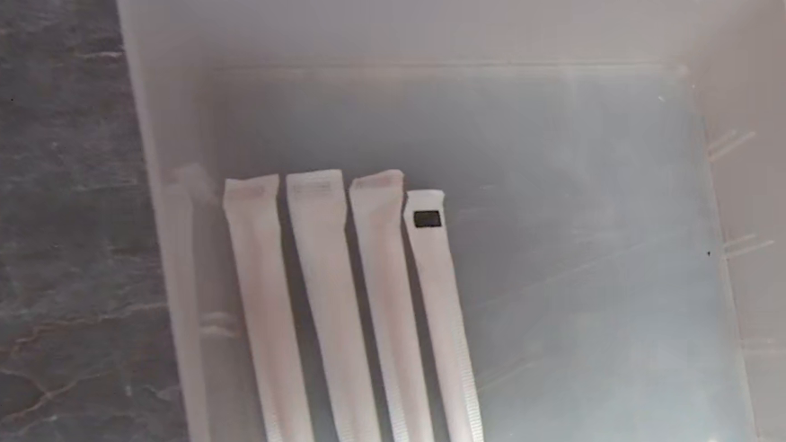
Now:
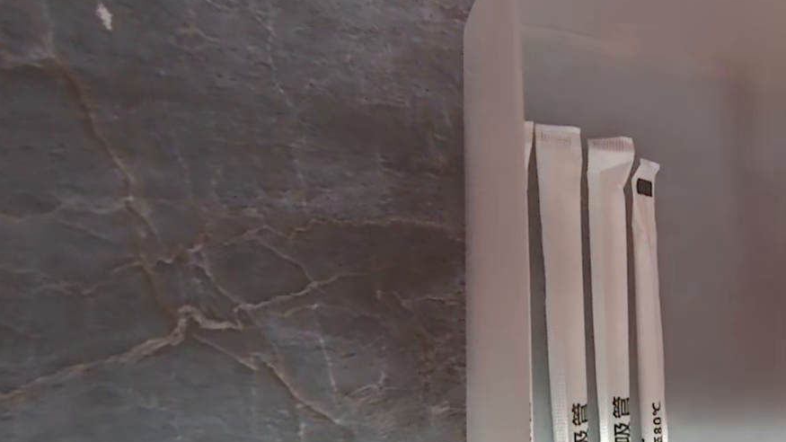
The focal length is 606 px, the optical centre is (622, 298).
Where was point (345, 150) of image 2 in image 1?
[65, 245]
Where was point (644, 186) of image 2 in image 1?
[427, 217]
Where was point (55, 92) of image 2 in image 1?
out of view
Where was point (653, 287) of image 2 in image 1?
[453, 323]
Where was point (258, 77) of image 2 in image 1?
out of view
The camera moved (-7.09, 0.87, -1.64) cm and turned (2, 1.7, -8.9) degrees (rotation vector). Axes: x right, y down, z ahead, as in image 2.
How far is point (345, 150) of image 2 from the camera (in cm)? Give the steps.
In image 1: (65, 245)
Lens distortion: small, but non-square pixels can throw off triangulation
Depth ≈ 17.5 cm
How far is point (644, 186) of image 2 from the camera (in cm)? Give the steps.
In image 1: (427, 217)
Lens distortion: small
Corrected for the turn = (427, 217) rotated by (-2, -1.7, 8.9) degrees = (421, 207)
Shift in x = 421 - 644 = -223 px
Pixels from centre = 421 - 622 = -201 px
Depth = (focal length × move right - pixels from centre × move ahead) / shift = (606 × (-7.09) - (-201) × (-1.64)) / (-223) = (-4296.54 - 329.64) / (-223) = -4626.18 / (-223) = 20.7 cm
